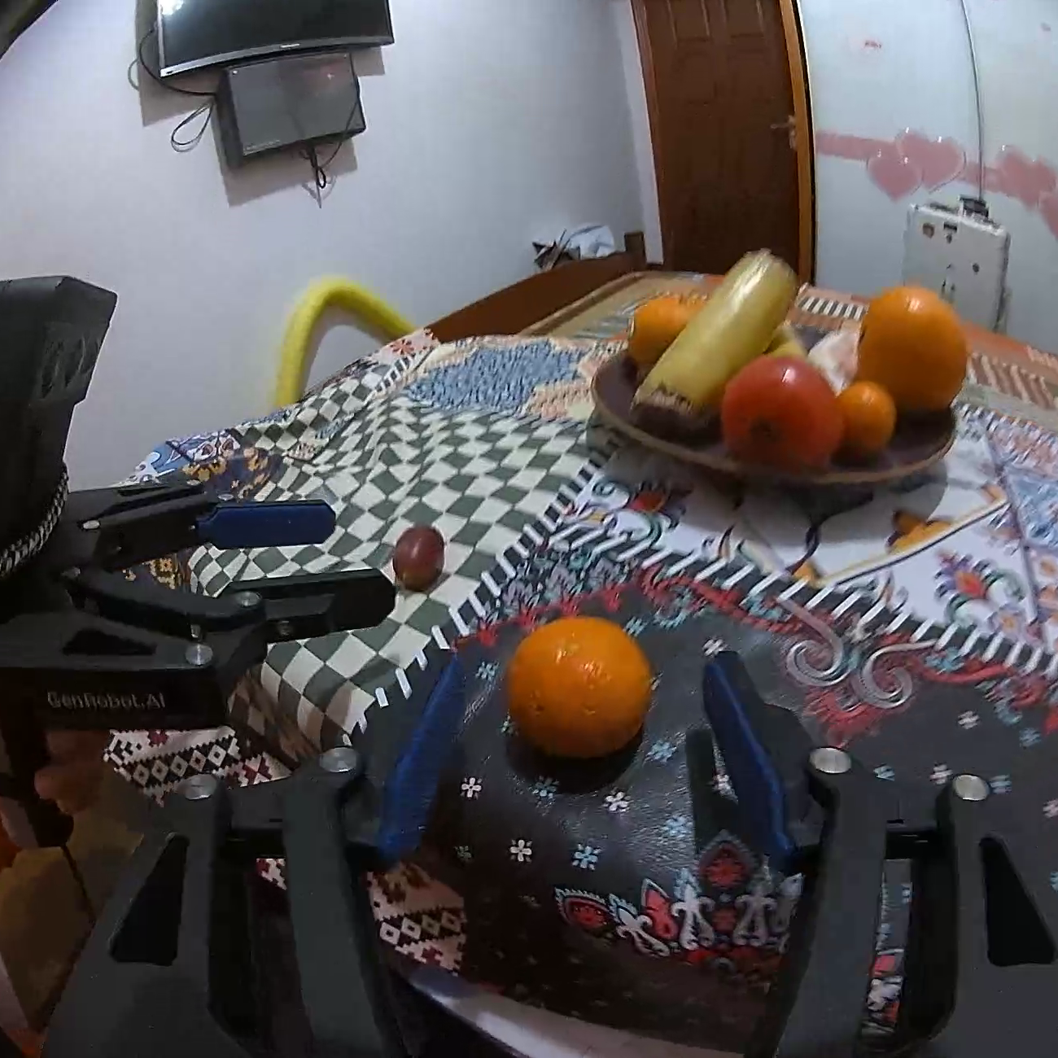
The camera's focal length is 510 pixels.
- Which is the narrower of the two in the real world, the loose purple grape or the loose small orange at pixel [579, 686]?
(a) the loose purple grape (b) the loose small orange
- a
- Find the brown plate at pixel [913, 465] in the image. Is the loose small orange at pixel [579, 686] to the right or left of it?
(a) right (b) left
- b
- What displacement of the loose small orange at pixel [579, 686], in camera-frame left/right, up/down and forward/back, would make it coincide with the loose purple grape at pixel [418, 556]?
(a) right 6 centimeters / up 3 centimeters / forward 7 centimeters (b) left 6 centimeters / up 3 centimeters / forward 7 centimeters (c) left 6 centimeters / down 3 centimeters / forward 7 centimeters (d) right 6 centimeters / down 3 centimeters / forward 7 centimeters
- b
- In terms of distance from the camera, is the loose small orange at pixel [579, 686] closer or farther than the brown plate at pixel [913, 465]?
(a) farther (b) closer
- b
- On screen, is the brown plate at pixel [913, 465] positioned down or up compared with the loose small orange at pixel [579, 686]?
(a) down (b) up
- b
